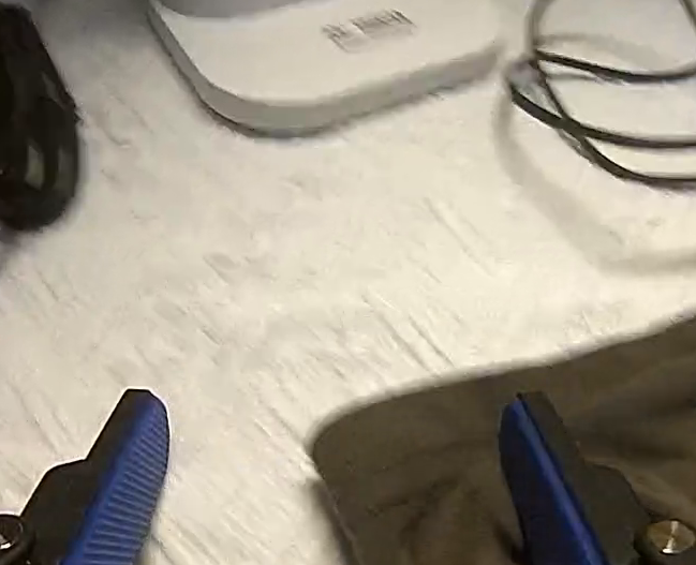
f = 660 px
measured depth of point (190, 51): 180 mm
point (130, 280) camera range: 146 mm
farther one between point (414, 154) and point (73, 27): point (73, 27)
